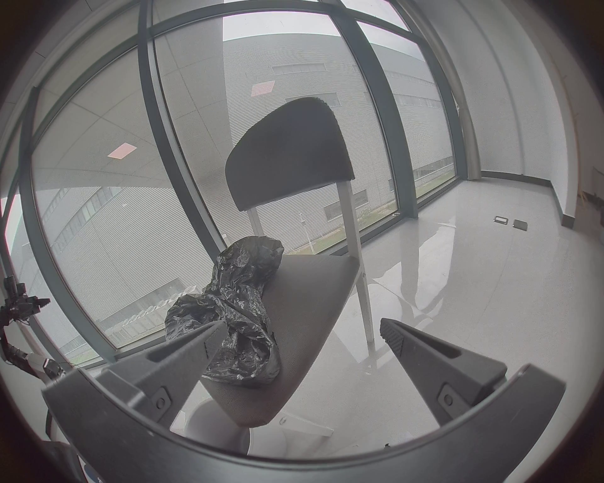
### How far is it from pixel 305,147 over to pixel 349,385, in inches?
28 inches

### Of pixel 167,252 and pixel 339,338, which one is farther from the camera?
pixel 167,252

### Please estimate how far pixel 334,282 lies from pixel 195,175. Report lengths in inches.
36 inches

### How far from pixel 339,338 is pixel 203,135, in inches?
48 inches

